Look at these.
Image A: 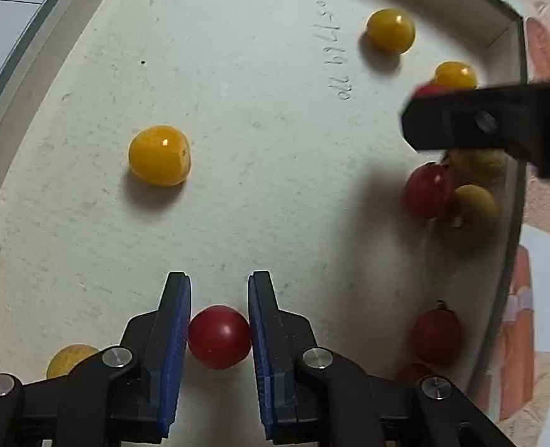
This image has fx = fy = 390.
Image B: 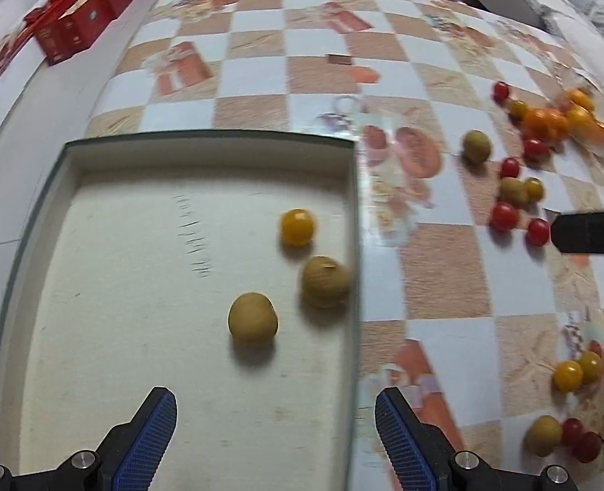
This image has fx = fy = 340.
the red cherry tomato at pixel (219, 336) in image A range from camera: 11.3 cm
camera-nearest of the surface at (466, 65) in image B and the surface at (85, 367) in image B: the surface at (85, 367) in image B
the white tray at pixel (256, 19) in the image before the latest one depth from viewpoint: 15.9 cm
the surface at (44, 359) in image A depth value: 12.7 cm
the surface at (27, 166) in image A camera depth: 13.3 cm
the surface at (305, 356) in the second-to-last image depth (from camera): 8.2 cm
